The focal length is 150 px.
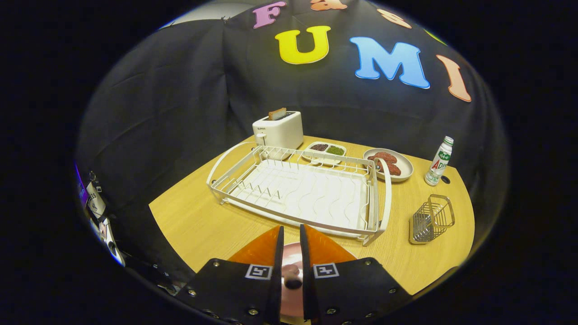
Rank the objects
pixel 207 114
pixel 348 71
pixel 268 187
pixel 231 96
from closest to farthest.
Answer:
1. pixel 268 187
2. pixel 348 71
3. pixel 207 114
4. pixel 231 96

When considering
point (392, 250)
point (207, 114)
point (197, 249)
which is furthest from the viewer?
point (207, 114)

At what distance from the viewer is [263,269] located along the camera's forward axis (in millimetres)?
63

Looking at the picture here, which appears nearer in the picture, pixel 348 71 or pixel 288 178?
pixel 288 178

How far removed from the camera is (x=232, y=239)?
0.26 meters

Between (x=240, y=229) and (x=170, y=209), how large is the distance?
27.3cm

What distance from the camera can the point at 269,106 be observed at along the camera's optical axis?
0.77 m

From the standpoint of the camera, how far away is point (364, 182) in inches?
15.27

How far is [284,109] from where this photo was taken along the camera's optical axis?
22.66 inches

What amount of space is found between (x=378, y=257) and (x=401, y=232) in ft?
0.32

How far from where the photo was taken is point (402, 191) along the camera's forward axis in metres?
0.36

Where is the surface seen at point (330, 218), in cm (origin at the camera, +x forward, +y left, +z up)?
(30.6, -8.4, -12.7)

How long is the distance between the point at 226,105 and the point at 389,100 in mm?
921

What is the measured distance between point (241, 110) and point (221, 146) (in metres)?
0.30

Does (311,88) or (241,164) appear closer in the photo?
(241,164)

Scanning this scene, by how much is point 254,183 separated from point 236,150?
1.185 ft

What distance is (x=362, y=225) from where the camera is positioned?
0.901ft

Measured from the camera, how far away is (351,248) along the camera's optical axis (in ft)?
0.76

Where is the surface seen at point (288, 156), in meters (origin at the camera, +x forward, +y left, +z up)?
(0.570, 0.019, 0.053)

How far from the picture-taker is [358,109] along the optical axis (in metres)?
0.57

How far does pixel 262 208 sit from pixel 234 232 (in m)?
0.10

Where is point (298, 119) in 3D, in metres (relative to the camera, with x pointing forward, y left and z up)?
(0.584, -0.023, 0.231)
